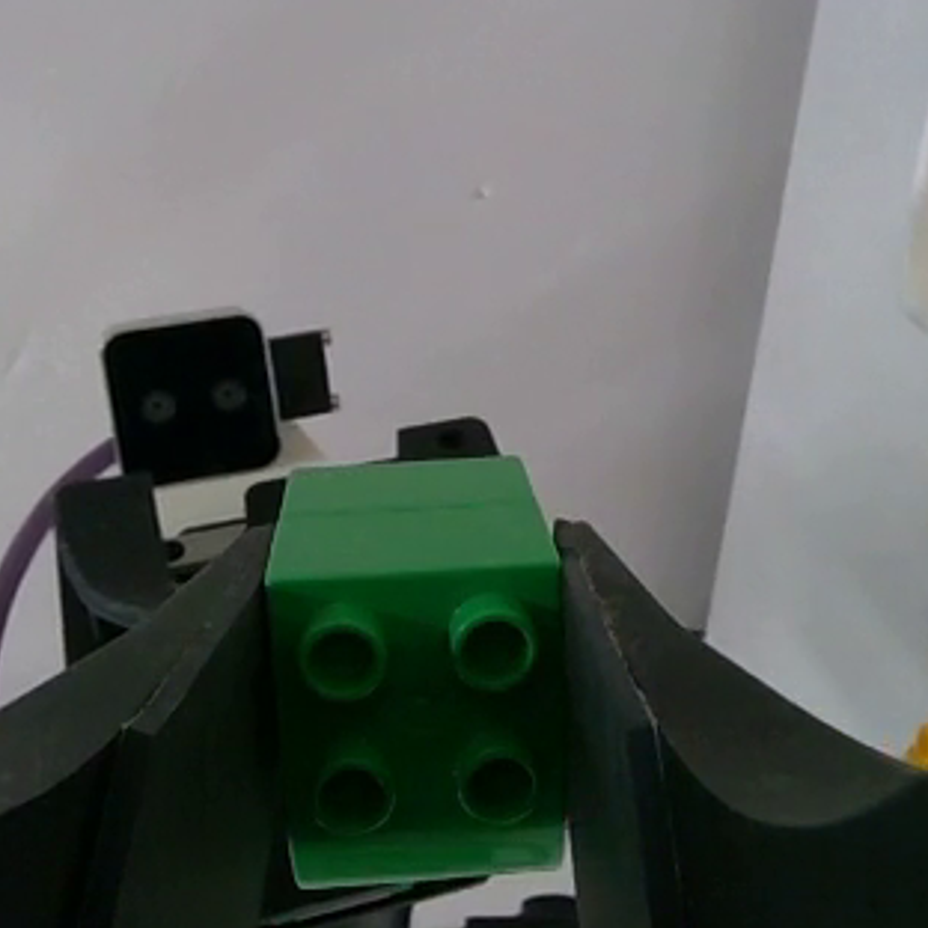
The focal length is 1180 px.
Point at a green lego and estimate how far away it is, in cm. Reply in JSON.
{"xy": [411, 584], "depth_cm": 12.4}
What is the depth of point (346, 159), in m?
0.700
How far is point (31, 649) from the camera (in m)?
0.759
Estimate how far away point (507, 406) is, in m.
0.748
